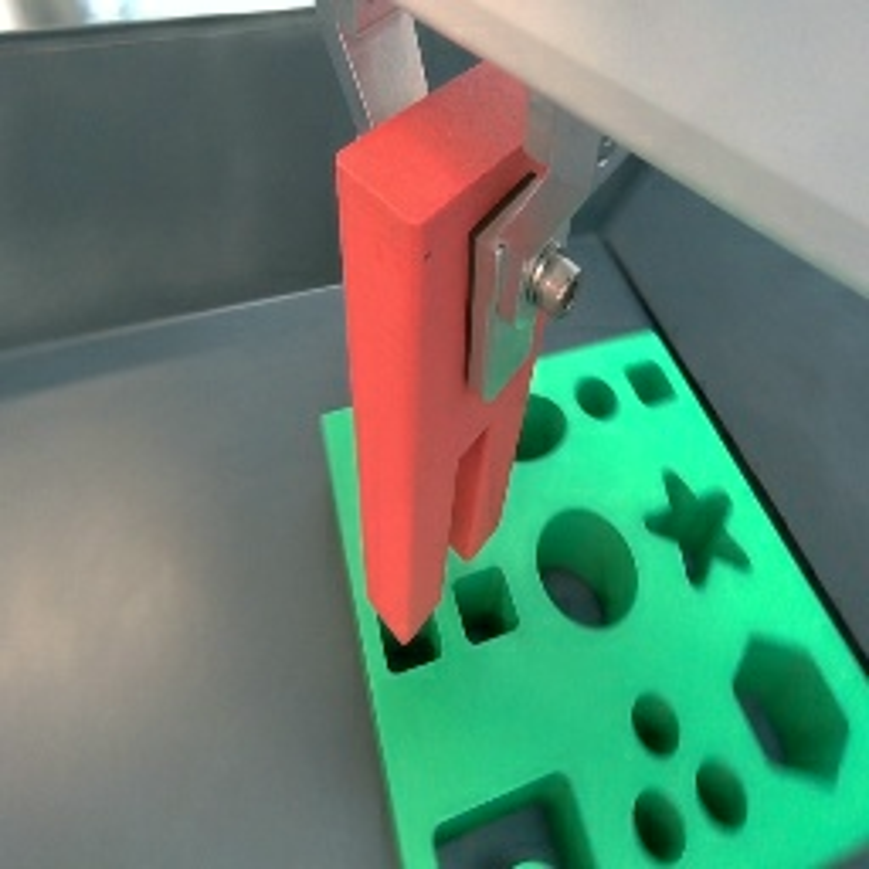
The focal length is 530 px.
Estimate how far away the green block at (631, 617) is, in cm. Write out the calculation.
True size ≈ 23.3 cm
Edges: (364, 664), (809, 586)
Size in the image = √((809 − 364)² + (664 − 586)²) = 452 px
Depth = focal length × true size ÷ size in the image = 530 × 23.3 ÷ 452 = 27.3 cm
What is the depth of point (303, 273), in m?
0.432
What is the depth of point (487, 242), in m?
0.114
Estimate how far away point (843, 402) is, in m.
0.332
